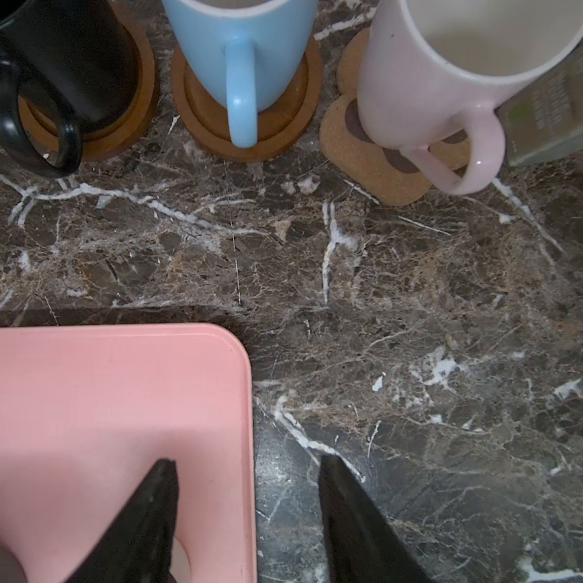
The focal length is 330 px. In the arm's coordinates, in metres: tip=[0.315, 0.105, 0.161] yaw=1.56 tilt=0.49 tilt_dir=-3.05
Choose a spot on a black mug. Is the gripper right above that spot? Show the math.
Black mug: at (53, 49)
Spot straight below the gripper: (257, 366)
Gap right in the picture ≈ -0.100 m
Gap up in the picture ≈ 0.167 m
Picture right, in the arm's axes = (cos(yaw), sin(yaw)) = (cos(1.56), sin(1.56)) = (0.011, 1.000)
Picture up, in the arm's axes = (-sin(yaw), cos(yaw)) = (-1.000, 0.011)
Move = gap right × picture right + gap up × picture up = -0.100 × (0.011, 1.000) + 0.167 × (-1.000, 0.011) = (-0.168, -0.098) m
Goal = tip + move = (0.315, 0.105) + (-0.168, -0.098) = (0.147, 0.007) m
Distance to move = √((-0.168)² + (-0.098)²) = 0.194 m
Lined up (within 0.02 m)? 0.194 ≥ 0.02, so no
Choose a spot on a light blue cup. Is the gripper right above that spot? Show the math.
Light blue cup: at (241, 39)
Spot straight below the gripper: (257, 366)
Gap right in the picture ≈ -0.003 m
Gap up in the picture ≈ 0.153 m
Picture right, in the arm's axes = (cos(yaw), sin(yaw)) = (cos(1.56), sin(1.56)) = (0.011, 1.000)
Picture up, in the arm's axes = (-sin(yaw), cos(yaw)) = (-1.000, 0.011)
Move = gap right × picture right + gap up × picture up = -0.003 × (0.011, 1.000) + 0.153 × (-1.000, 0.011) = (-0.153, -0.001) m
Goal = tip + move = (0.315, 0.105) + (-0.153, -0.001) = (0.162, 0.104) m
Distance to move = √((-0.153)² + (-0.001)²) = 0.153 m
Lined up (within 0.02 m)? 0.153 ≥ 0.02, so no
